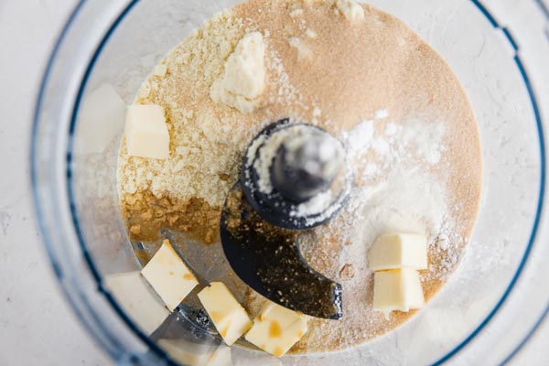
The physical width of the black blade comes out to 2.9 centimetres.
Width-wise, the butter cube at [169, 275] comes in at 1.6 centimetres.
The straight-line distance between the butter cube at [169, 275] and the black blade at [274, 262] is 4.3 centimetres.
